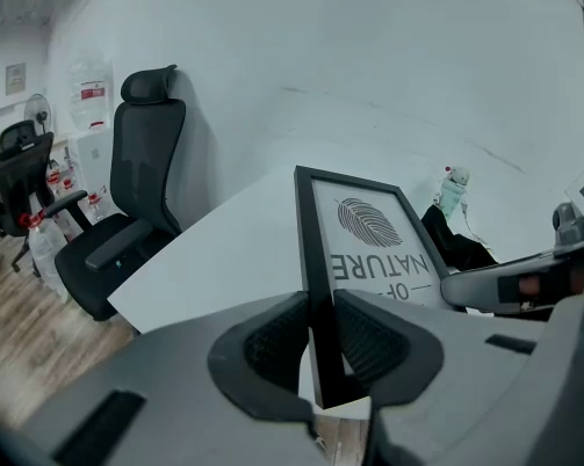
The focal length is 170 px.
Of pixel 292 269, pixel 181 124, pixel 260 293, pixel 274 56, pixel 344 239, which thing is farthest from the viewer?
pixel 181 124

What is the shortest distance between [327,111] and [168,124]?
622mm

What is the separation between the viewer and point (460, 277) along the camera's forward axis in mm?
115

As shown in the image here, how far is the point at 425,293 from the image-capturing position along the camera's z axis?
0.439 ft

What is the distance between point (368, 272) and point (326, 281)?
40mm

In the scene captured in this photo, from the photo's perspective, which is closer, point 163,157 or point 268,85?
point 268,85

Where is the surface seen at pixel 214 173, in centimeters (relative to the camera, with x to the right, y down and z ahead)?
(-36.2, -26.3, 75.1)

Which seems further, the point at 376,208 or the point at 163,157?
the point at 163,157

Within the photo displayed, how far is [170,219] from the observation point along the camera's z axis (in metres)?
0.748

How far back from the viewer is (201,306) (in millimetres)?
238

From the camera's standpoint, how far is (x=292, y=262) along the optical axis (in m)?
0.325

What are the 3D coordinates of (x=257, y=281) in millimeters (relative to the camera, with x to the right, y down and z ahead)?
(-57, 78, 286)

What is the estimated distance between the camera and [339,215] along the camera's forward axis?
159 mm

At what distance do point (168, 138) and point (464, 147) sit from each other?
1.115 metres

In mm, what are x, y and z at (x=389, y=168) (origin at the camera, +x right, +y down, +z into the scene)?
(337, -219, 522)

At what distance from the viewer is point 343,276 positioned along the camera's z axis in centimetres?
13.5

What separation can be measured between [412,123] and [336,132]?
262mm

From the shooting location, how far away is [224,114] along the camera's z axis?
583 millimetres

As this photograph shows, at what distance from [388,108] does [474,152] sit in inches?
14.35

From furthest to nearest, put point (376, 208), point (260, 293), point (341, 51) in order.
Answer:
point (341, 51)
point (260, 293)
point (376, 208)

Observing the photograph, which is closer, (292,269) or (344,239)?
(344,239)

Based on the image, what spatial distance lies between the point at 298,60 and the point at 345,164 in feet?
1.288

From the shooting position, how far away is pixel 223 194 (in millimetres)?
800
